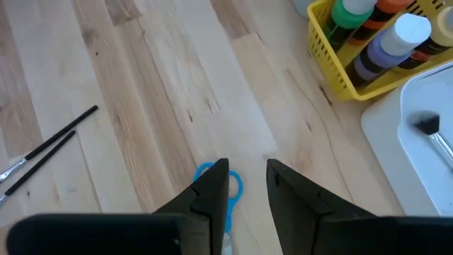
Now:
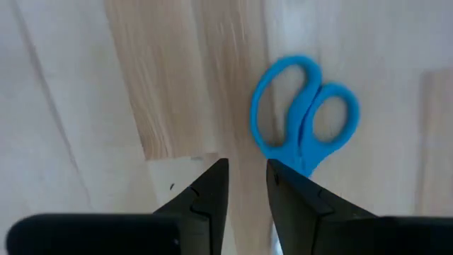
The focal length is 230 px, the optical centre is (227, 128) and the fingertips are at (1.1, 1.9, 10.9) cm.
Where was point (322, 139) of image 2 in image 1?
[231, 198]
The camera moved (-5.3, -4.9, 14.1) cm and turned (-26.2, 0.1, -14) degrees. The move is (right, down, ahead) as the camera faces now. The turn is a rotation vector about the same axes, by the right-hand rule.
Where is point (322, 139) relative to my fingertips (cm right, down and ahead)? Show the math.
Match in image 1: (231, 198)
Lens distortion: small
Corrected for the turn = (231, 198) rotated by (26.2, -0.1, 14) degrees = (227, 90)
Shift in x = 227 - 322 = -95 px
Pixels from centre = 227 - 227 = 0 px
Depth = (focal length × move right - pixels from centre × move ahead) / shift = (230 × (-5.3) - 0 × 14.1) / (-95) = (-1219 - 0) / (-95) = -1219 / (-95) = 12.8 cm
Right of the camera = (x - centre x) × depth / focal length = (322 - 227) × 12.8 / 230 = 5.3 cm
Down from the camera = (y - centre y) × depth / focal length = (139 - 128) × 12.8 / 230 = 0.6 cm
From the fingertips = (right, down, depth) - fingertips = (5.3, 0.6, 12.8) - (1.1, 1.9, 10.9) = (4.2, -1.3, 1.9) cm
Between the fingers? no
